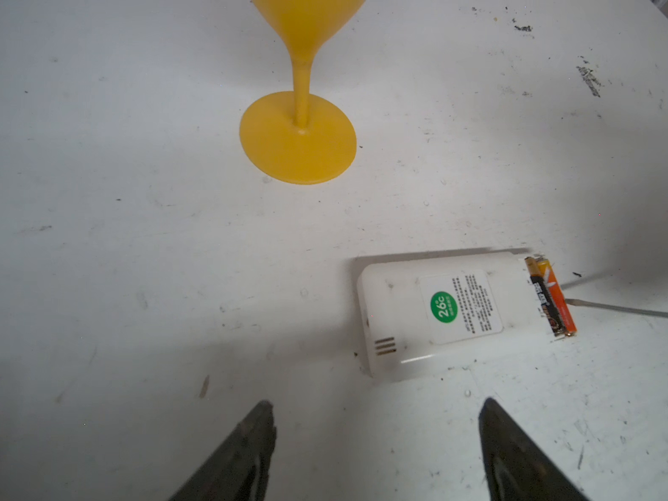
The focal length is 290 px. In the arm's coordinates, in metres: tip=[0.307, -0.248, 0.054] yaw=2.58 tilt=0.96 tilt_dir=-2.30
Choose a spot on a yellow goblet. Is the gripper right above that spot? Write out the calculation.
Yellow goblet: pixel (298, 138)
Spot straight below the gripper: (349, 411)
Offset right in the image ≈ -0.039 m
Offset up in the image ≈ 0.145 m
Image right, in the arm's axes = (cos(yaw), sin(yaw)) = (cos(2.58), sin(2.58)) = (-0.846, 0.533)
Image up, in the arm's axes = (-sin(yaw), cos(yaw)) = (-0.533, -0.846)
Move = offset right · image right + offset up · image up = -0.039 · (-0.846, 0.533) + 0.145 · (-0.533, -0.846) = (-0.044, -0.143) m
Target = tip + move = (0.307, -0.248) + (-0.044, -0.143) = (0.263, -0.391) m
Distance to move = √((-0.044)² + (-0.143)²) = 0.150 m
Lined up (within 0.02 m)? 0.150 ≥ 0.02, so no
